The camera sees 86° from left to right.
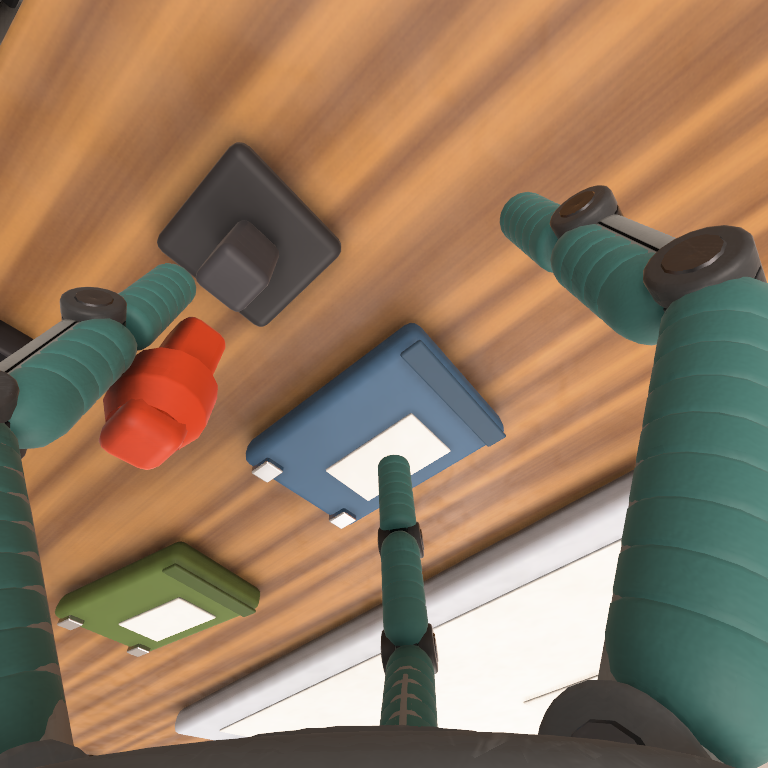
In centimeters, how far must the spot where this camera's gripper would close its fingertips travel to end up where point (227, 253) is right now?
8.3

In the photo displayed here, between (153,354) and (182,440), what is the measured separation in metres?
0.028

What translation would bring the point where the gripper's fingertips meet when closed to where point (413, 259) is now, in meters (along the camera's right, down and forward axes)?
(0.028, -0.064, 0.106)

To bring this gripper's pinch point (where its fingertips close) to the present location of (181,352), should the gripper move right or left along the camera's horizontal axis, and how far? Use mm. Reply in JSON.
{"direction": "left", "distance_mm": 53}

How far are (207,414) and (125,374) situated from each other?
24 millimetres

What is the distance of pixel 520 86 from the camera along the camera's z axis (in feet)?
0.725

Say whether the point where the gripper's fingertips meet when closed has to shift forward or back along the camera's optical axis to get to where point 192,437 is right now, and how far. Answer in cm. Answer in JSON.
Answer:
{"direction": "back", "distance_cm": 4.4}

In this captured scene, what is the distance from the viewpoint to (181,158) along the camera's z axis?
0.228m

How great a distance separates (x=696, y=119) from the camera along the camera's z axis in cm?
23.7

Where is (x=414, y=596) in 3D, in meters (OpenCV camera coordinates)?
(0.011, 0.075, 0.146)

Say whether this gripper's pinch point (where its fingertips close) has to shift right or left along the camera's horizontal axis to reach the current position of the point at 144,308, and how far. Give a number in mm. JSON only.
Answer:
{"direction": "left", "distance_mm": 61}

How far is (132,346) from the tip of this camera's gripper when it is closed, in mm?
82

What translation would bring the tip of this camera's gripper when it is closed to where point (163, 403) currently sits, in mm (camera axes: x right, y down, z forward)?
(-51, 23, -55)

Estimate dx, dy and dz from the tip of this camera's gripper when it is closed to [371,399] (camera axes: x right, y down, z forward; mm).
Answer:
(-1, 30, 138)

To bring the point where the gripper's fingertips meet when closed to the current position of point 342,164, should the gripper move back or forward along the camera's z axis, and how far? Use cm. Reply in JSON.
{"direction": "forward", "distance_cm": 7.0}

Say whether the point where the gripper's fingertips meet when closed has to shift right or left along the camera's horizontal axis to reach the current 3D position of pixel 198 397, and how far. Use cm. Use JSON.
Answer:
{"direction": "left", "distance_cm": 4.5}

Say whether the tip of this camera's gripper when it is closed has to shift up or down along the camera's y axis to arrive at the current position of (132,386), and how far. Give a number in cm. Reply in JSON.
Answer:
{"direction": "down", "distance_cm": 1.9}

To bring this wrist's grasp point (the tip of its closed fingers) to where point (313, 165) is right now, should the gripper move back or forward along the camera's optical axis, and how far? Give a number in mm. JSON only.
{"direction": "forward", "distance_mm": 69}

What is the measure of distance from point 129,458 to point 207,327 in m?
0.056

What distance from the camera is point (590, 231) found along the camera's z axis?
0.094 metres
